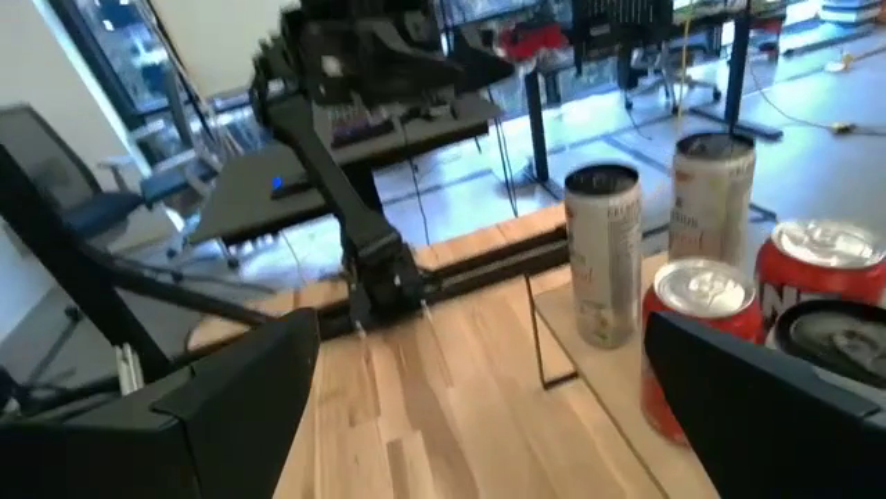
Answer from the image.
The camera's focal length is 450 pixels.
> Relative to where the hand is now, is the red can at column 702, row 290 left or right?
Right, I think.
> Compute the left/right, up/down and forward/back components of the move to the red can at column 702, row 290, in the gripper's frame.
It's 140 mm right, 62 mm down and 147 mm forward.
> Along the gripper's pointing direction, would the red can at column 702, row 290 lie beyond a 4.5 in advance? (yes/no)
yes
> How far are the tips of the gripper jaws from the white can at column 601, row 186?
The gap is 250 mm.
